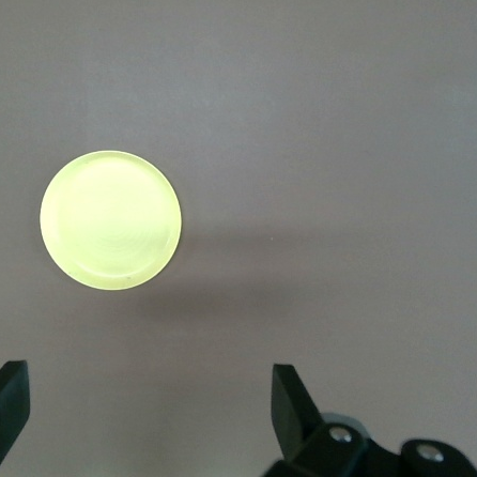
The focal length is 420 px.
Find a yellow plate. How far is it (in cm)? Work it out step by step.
Location: (110, 212)
Opposite edges: (41, 220), (181, 220)
Apparent span = 181 − 41 = 140 px
Physical span ≈ 18.9 cm
Depth = focal length × physical span / apparent span = 420 × 18.9 / 140 = 56.7 cm
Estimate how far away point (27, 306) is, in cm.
57.7
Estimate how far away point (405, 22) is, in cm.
52.7
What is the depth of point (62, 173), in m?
0.552
